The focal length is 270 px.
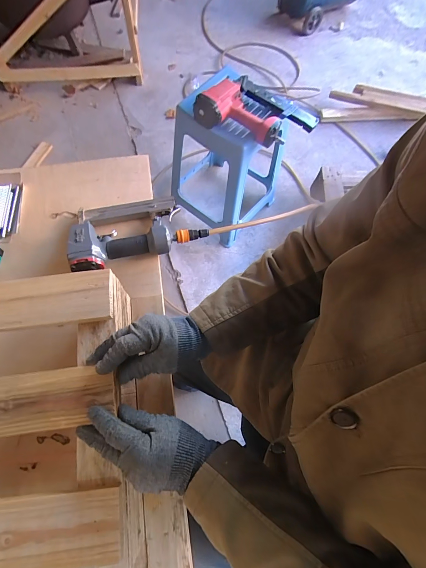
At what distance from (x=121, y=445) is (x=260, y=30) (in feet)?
6.785

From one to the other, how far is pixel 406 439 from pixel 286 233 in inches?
46.08

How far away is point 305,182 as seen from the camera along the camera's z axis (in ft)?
4.615

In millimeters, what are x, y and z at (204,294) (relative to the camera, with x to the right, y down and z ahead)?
(-43, 59, 1168)

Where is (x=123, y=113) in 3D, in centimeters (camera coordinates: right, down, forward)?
(-46.6, -84.6, 146.0)

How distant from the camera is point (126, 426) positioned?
29.0cm

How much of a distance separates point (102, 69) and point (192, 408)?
1.638 metres

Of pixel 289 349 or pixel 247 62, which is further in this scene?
pixel 247 62

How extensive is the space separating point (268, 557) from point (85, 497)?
0.207 metres

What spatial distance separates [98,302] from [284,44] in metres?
1.873

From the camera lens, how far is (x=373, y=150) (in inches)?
59.68

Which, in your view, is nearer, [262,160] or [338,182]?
[338,182]

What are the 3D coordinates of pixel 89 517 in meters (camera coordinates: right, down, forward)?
(-0.140, 0.267, 0.262)

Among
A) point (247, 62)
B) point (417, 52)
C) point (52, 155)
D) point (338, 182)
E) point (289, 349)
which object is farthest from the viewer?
point (417, 52)

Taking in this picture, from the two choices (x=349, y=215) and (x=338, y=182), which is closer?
(x=349, y=215)

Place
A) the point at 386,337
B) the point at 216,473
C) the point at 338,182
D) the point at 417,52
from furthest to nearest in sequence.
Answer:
the point at 417,52 > the point at 338,182 > the point at 216,473 > the point at 386,337

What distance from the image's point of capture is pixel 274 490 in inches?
10.80

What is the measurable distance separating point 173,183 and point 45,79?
0.912 m

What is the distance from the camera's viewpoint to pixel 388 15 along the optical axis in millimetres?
1871

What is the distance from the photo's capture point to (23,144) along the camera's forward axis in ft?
4.479

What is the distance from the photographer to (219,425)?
95.6 centimetres

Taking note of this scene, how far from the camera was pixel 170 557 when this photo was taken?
1.096 feet

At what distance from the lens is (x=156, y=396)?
43.0 centimetres
